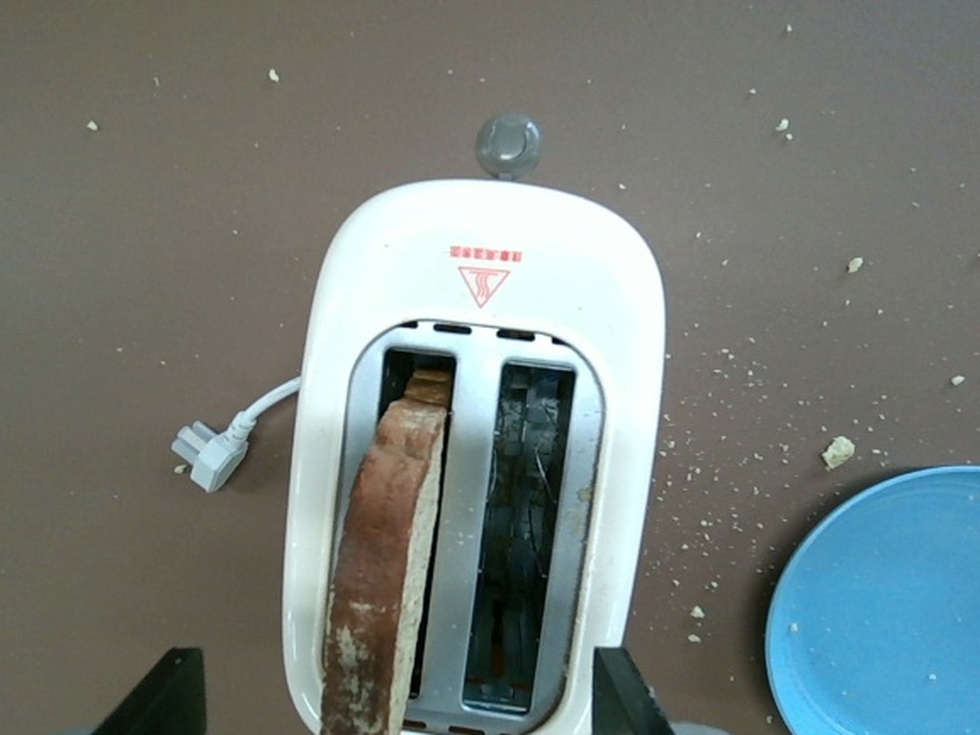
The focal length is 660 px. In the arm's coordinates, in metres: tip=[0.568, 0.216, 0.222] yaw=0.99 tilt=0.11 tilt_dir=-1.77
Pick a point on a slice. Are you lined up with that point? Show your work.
Slice: pixel (388, 593)
Spot straight below the gripper: (405, 648)
Gap right in the image ≈ -0.004 m
Gap up in the image ≈ 0.017 m
Image right, in the arm's axes = (cos(yaw), sin(yaw)) = (cos(0.99), sin(0.99)) = (0.549, 0.836)
Image up, in the arm's axes = (-sin(yaw), cos(yaw)) = (-0.836, 0.549)
Move = gap right × image right + gap up × image up = -0.004 × (0.549, 0.836) + 0.017 × (-0.836, 0.549) = (-0.016, 0.006) m
Target = tip + move = (0.568, 0.216) + (-0.016, 0.006) = (0.552, 0.222) m
Length of the move = √((-0.016)² + 0.006²) = 0.017 m
Lined up (within 0.02 m)? 0.017 < 0.02, so yes
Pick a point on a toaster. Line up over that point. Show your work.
Toaster: pixel (471, 253)
Spot straight below the gripper: (405, 648)
Gap right in the image ≈ 0.015 m
Gap up in the image ≈ 0.107 m
Image right, in the arm's axes = (cos(yaw), sin(yaw)) = (cos(0.99), sin(0.99)) = (0.549, 0.836)
Image up, in the arm's axes = (-sin(yaw), cos(yaw)) = (-0.836, 0.549)
Move = gap right × image right + gap up × image up = 0.015 × (0.549, 0.836) + 0.107 × (-0.836, 0.549) = (-0.081, 0.071) m
Target = tip + move = (0.568, 0.216) + (-0.081, 0.071) = (0.487, 0.287) m
Length of the move = √((-0.081)² + 0.071²) = 0.108 m
Lined up before moving (within 0.02 m)? 0.108 ≥ 0.02, so no
